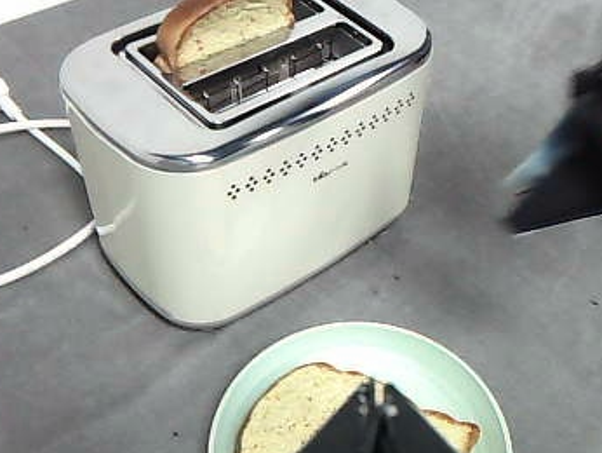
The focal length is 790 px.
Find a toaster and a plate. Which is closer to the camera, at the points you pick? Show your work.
Toaster: at (234, 180), depth ≈ 48.8 cm
Plate: at (427, 371), depth ≈ 58.2 cm
Comparison: 48.8 < 58.2
Closer to the camera: toaster
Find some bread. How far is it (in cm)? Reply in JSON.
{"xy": [242, 14], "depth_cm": 51.8}
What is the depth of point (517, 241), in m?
0.686
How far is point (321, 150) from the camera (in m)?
0.528
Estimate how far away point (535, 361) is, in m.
0.604
